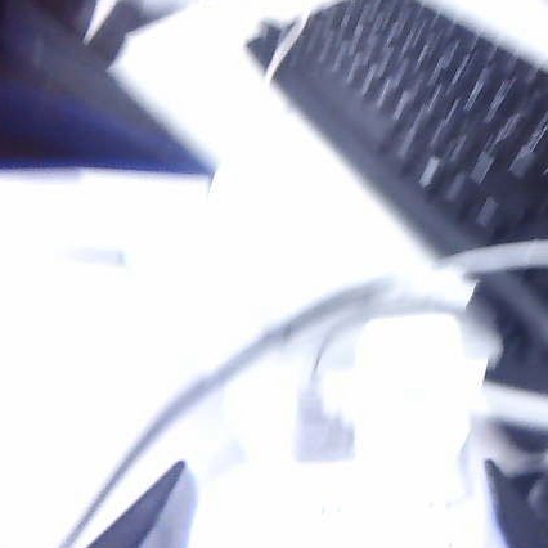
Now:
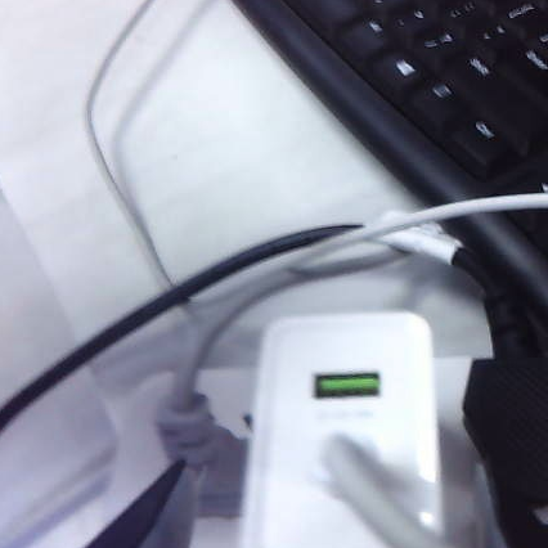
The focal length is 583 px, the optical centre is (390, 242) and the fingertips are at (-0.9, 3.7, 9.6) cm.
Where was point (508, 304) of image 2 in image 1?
[510, 325]
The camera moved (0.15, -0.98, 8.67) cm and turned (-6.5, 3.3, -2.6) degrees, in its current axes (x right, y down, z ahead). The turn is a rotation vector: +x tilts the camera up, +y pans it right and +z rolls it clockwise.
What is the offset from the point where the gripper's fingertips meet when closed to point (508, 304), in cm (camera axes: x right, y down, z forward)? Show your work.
In image 1: (510, 325)
Lens distortion: small
With the camera's turn undone = (510, 325) rotated by (6.5, -3.3, 2.6) degrees = (472, 262)
Shift in y = 262 − 304 = -42 px
Pixels from centre = 262 − 242 = 20 px
Depth = (focal length × move down − pixels from centre × move ahead) / shift = (583 × (-0.98) − 20 × 8.67) / (-42) = (-571.34 − 173.4) / (-42) = -744.74 / (-42) = 17.7 cm
Right of the camera = (x − centre x) × depth / focal length = (508 − 390) × 17.7 / 583 = 3.6 cm
Down from the camera = (y − centre y) × depth / focal length = (304 − 242) × 17.7 / 583 = 1.9 cm
Offset = (right, down, depth) − fingertips = (3.6, 1.9, 17.7) − (-0.9, 3.7, 9.6) = (4.5, -1.8, 8.1) cm
If I closed now, would that point be between the fingertips? no
